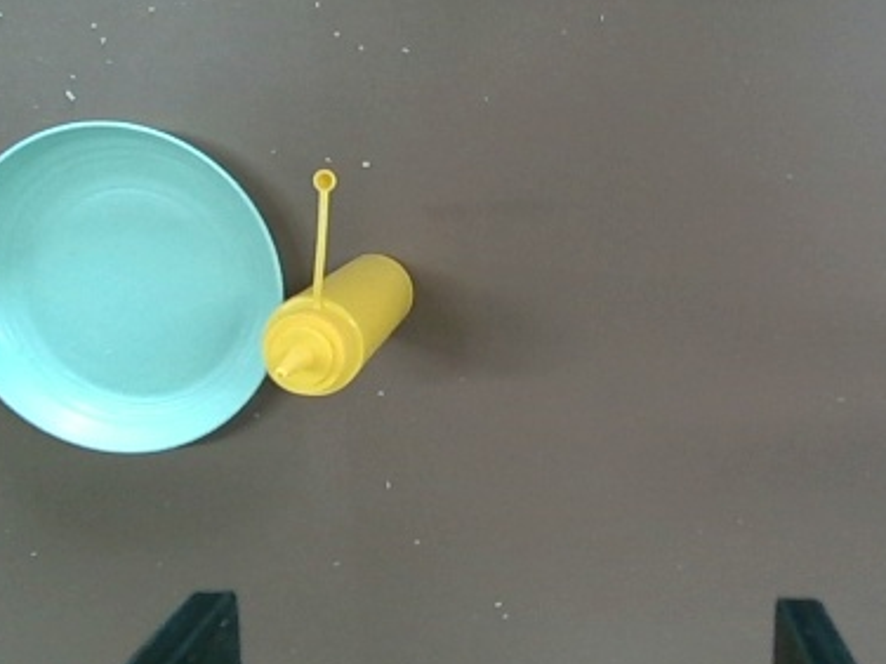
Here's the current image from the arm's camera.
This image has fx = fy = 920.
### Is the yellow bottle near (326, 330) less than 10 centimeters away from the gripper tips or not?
Nope

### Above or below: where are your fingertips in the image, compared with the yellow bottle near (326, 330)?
Below

